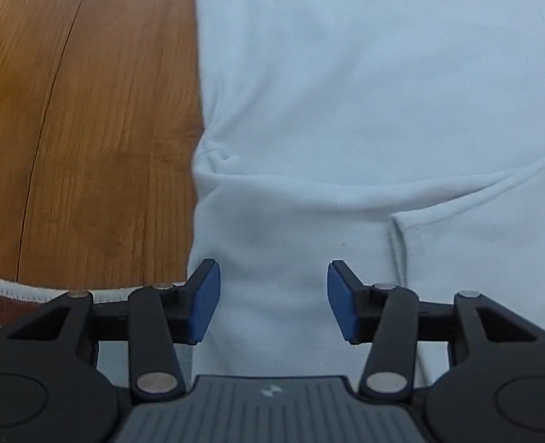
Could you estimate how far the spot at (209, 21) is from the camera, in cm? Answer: 21.7cm
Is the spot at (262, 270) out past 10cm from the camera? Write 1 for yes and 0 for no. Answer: 1
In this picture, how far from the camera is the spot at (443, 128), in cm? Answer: 22.1cm
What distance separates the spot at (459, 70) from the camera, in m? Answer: 0.243m
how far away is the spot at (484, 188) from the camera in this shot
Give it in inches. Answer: 8.3in
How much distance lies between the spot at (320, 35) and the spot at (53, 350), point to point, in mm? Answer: 231mm
